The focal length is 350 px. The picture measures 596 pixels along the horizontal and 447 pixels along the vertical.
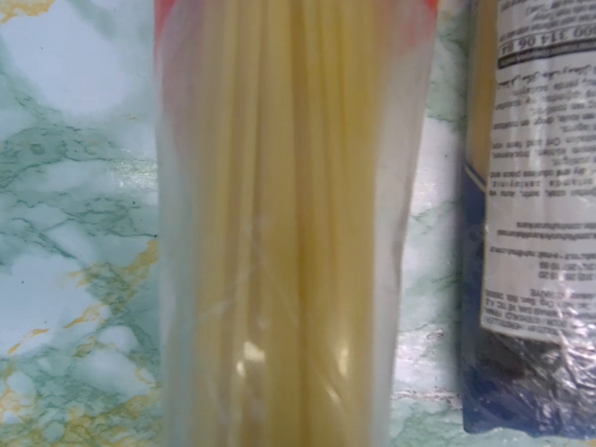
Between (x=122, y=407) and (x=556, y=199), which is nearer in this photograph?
(x=556, y=199)

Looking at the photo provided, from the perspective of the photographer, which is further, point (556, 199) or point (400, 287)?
point (400, 287)

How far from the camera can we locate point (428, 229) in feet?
0.473

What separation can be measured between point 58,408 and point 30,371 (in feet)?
0.061

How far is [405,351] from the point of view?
149mm

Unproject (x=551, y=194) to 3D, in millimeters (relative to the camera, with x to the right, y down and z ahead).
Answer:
(78, -8, 115)

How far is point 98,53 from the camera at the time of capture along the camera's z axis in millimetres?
126

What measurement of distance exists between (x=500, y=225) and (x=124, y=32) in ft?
0.490

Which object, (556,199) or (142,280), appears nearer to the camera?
(556,199)

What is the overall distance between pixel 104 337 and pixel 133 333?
1.2 centimetres

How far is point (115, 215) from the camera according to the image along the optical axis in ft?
0.434

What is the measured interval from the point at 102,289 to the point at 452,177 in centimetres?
14.6

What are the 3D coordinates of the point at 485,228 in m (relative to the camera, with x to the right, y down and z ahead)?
(0.065, 0.002, 0.129)

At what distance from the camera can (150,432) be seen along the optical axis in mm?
142

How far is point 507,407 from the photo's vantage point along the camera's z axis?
5.06 inches

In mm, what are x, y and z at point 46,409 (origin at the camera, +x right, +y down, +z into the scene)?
(-106, 73, 137)

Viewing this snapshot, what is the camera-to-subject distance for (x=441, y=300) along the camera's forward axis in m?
0.148

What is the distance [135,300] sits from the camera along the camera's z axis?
0.136 m

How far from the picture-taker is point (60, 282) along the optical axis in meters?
0.133

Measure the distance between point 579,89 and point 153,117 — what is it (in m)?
0.139

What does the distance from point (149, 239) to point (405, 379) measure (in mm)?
120
